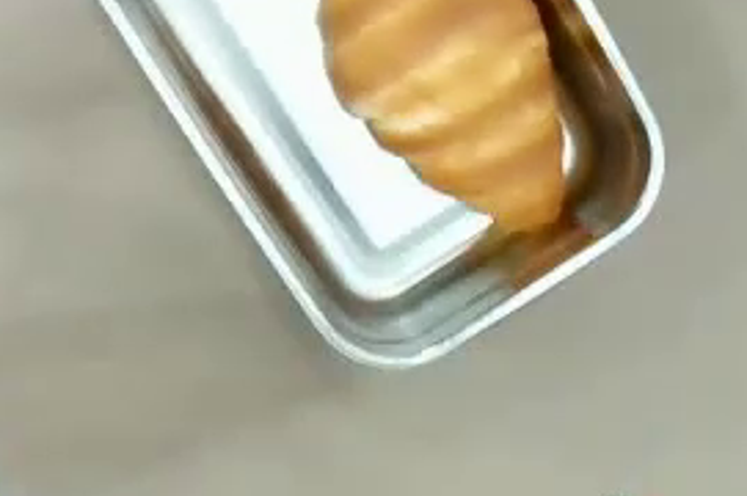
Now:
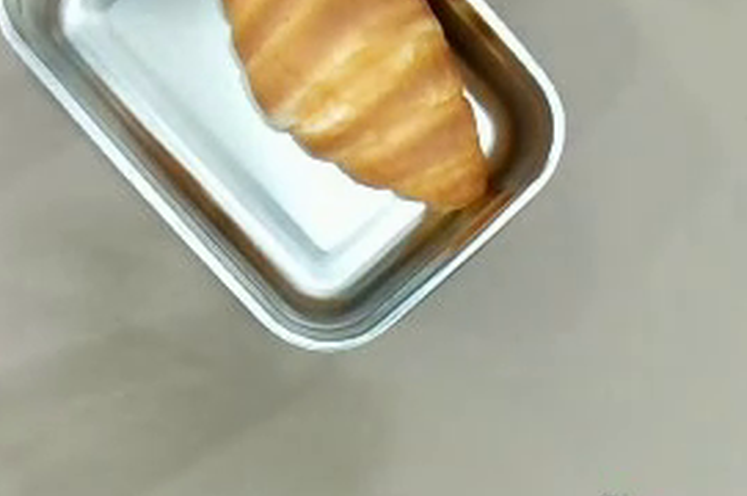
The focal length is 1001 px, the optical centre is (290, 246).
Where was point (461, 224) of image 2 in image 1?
[528, 250]
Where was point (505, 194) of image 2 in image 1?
[583, 231]
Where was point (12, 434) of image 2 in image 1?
[17, 389]
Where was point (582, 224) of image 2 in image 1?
[643, 261]
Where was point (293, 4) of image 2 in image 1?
out of view
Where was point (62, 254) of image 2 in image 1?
[99, 210]
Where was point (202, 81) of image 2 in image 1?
[280, 49]
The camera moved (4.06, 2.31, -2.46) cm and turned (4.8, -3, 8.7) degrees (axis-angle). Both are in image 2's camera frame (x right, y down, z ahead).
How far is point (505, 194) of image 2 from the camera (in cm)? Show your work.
In image 1: (583, 231)
Lens distortion: too large to triangulate
Depth by eye ≈ 34.2 cm
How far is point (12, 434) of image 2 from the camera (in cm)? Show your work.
In image 1: (17, 389)
Lens distortion: too large to triangulate
Depth by eye ≈ 39.5 cm
